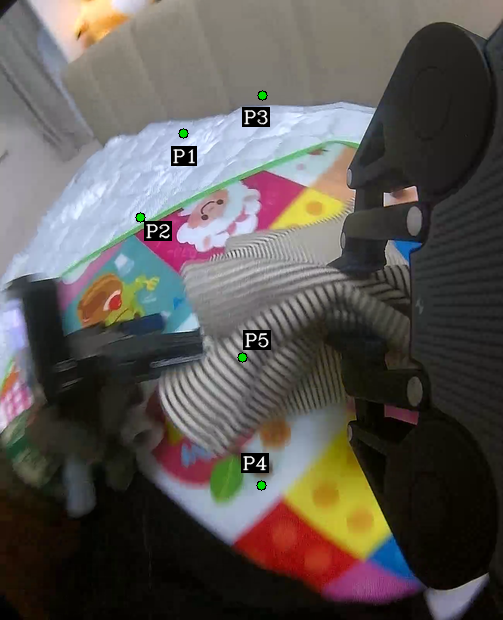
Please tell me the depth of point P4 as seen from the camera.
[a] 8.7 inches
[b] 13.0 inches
[a] 8.7 inches
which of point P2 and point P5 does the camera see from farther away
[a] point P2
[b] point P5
[a] point P2
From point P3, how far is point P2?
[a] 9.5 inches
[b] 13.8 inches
[b] 13.8 inches
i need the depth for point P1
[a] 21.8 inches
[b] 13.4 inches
[a] 21.8 inches
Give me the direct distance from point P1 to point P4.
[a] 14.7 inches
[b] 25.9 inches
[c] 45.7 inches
[b] 25.9 inches
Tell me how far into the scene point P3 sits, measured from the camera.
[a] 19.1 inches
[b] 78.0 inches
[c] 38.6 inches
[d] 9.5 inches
[a] 19.1 inches
